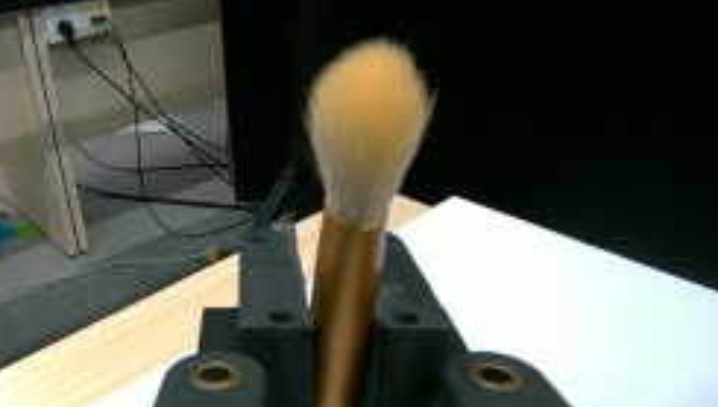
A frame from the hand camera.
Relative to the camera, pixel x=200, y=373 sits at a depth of 7.0 cm.
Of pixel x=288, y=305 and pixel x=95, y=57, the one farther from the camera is pixel x=95, y=57.
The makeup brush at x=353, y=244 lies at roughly 8.1 cm from the camera.
